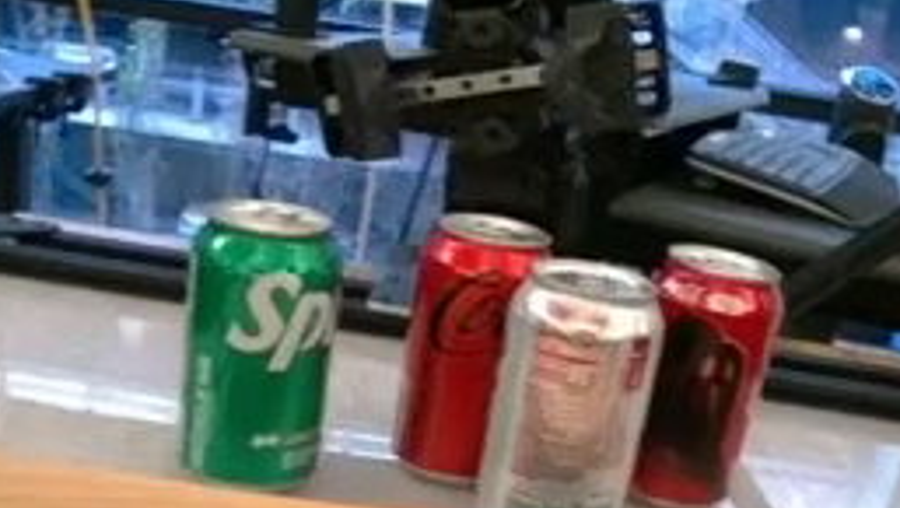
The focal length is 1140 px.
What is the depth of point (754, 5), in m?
3.11
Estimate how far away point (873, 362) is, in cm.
84.0
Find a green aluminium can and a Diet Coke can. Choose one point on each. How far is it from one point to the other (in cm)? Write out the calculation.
Green aluminium can: at (267, 264), depth ≈ 47.5 cm
Diet Coke can: at (586, 310), depth ≈ 46.5 cm
Offset across the image ≈ 13.3 cm
Depth offset = 47.5 − 46.5 = 1.0 cm
Total distance = √(offset across the image² + depth offset²) = √(13.3² + 1.0²) = 13.3 cm
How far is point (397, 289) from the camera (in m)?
0.80
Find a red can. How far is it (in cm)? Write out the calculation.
Location: (485, 254)
Edges: (415, 472), (496, 219)
Span in the image = √((496 − 415)² + (472 − 219)²) = 266 px
True span ≈ 13.2 cm
Distance = focal length × true span ÷ span in the image = 1140 × 13.2 ÷ 266 = 56.6 cm
